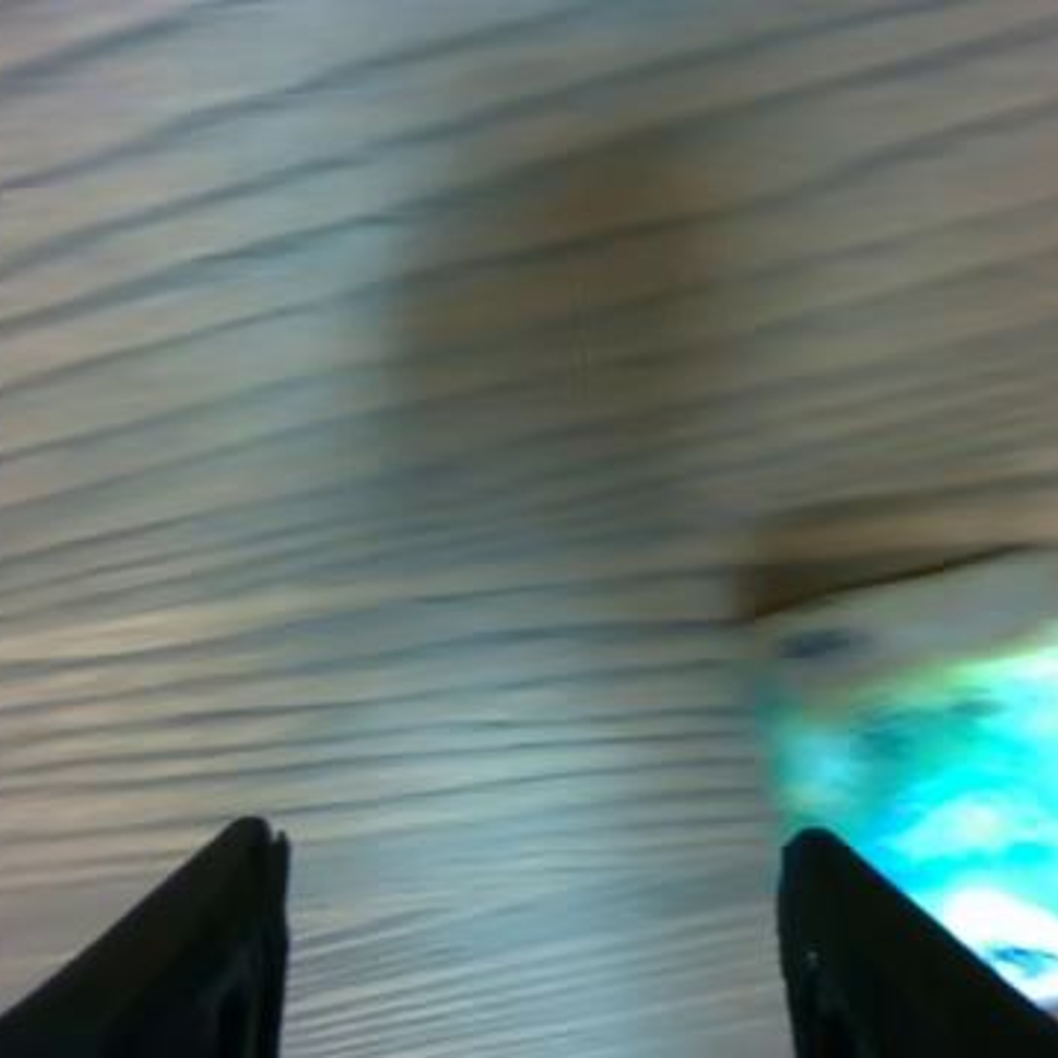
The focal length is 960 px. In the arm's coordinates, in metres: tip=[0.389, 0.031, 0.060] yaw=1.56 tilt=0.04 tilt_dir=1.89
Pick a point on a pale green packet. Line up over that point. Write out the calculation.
Pale green packet: pixel (936, 677)
Spot straight below the gripper: (545, 574)
Error right in the image ~ 0.058 m
Error up in the image ~ -0.008 m
Image right, in the arm's axes = (cos(yaw), sin(yaw)) = (cos(1.56), sin(1.56)) = (0.011, 1.000)
Image up, in the arm's axes = (-sin(yaw), cos(yaw)) = (-1.000, 0.011)
Move = error right * image right + error up * image up = 0.058 * (0.011, 1.000) + (-0.008) * (-1.000, 0.011) = (0.009, 0.058) m
New position = tip + move = (0.389, 0.031) + (0.009, 0.058) = (0.398, 0.089) m
Length of the move = sqrt(0.009**2 + 0.058**2) = 0.059 m
Lined up before moving (within 0.02 m)? 0.059 >= 0.02, so no
